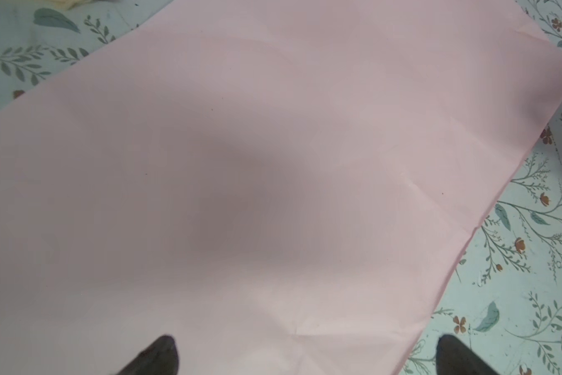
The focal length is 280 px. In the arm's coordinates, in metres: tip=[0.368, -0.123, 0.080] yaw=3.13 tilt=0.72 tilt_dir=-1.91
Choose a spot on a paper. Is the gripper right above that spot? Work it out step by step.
Paper: pixel (240, 188)
Spot straight below the gripper: (271, 309)
Offset right in the picture: about -0.022 m
Offset up in the picture: about 0.070 m
Picture right, in the arm's axes = (cos(yaw), sin(yaw)) = (cos(3.13), sin(3.13)) = (-1.000, 0.012)
Picture up, in the arm's axes = (-sin(yaw), cos(yaw)) = (-0.012, -1.000)
Move = offset right * picture right + offset up * picture up = -0.022 * (-1.000, 0.012) + 0.070 * (-0.012, -1.000) = (0.021, -0.070) m
New position = tip + move = (0.368, -0.123) + (0.021, -0.070) = (0.389, -0.193) m
Length of the move = sqrt(0.021^2 + (-0.070)^2) = 0.073 m
Lined up (within 0.02 m)? 0.073 >= 0.02, so no
